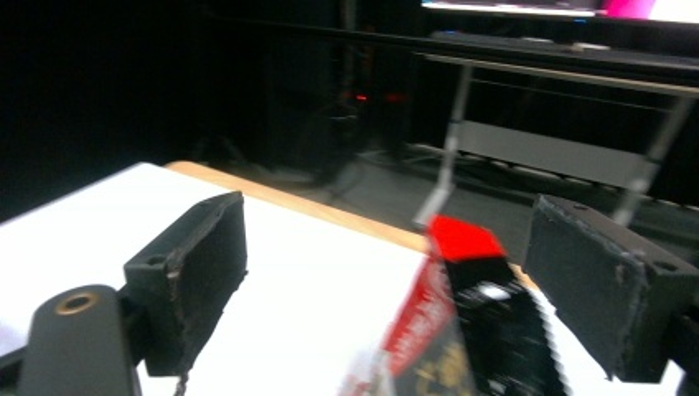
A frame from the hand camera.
1. camera to point (124, 159) distance pls
Round it. Use a full sentence.
Point (124, 159) is at a depth of 1.3m.
2. how far away is point (510, 147) from the camera in this shot
Round it. Use a full sentence.
In this image, the depth of point (510, 147) is roughly 1.7m.
3. Of the two, point (23, 114) and point (132, 40), which is closest to the camera? Use a full sentence.
From the camera's viewpoint, the closer of point (23, 114) and point (132, 40) is point (23, 114).
4. How long would a straight line from point (124, 159) to point (439, 159) be? Round it. Use a full sentence.
A straight line from point (124, 159) to point (439, 159) would be 1.7m long.
5. Camera distance of point (439, 159)? Round it. Use a full sentence.
The z-distance from the camera to point (439, 159) is 2.3m.
6. Guess how far point (686, 131) is from the lens. Round it. Use a full sentence.
The distance from the camera to point (686, 131) is 1.7m.
7. Could you tell me how far apart point (510, 147) and point (23, 114) really are? Round it. Use a full sentence.
The actual distance between point (510, 147) and point (23, 114) is close to 1.8m.
